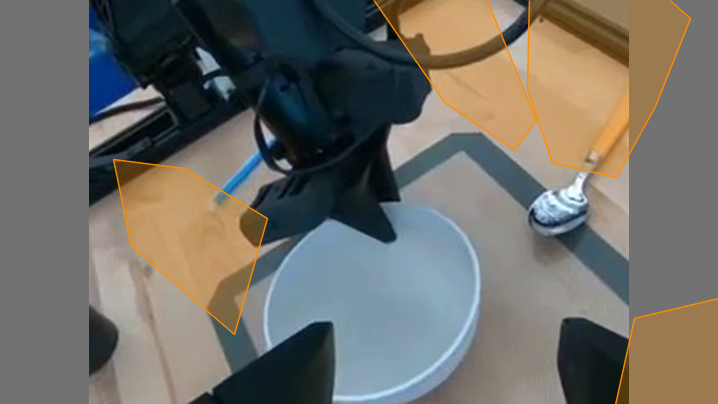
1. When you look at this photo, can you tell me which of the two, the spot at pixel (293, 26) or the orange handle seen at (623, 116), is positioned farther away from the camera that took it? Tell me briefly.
The orange handle seen at (623, 116), by depth.
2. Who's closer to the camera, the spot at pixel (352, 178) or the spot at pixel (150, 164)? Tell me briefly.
The spot at pixel (352, 178) is closest.
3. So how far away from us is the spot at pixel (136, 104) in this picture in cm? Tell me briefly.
Around 77.8 cm.
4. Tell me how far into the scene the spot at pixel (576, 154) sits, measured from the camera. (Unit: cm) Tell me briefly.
I'd say 48.2 cm.
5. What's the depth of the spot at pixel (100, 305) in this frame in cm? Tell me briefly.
56.8 cm or so.
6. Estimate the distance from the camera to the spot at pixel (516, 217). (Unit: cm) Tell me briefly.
I'd say 46.2 cm.
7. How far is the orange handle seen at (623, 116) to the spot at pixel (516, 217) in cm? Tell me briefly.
approx 13.2 cm
